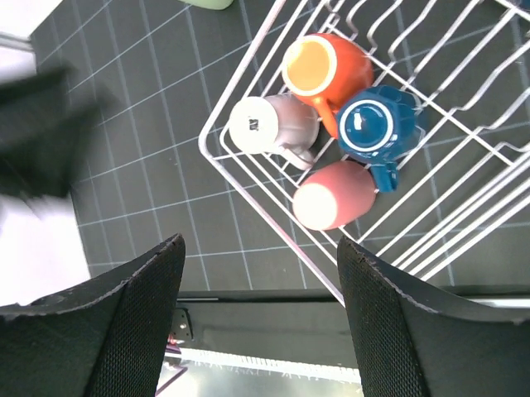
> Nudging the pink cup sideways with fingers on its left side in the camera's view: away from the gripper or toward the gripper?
away from the gripper
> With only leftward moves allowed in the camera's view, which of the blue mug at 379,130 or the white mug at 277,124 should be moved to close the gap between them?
the blue mug
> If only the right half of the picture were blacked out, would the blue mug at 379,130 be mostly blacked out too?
yes
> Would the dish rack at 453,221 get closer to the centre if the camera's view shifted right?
yes
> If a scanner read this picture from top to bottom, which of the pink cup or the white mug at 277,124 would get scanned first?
the white mug
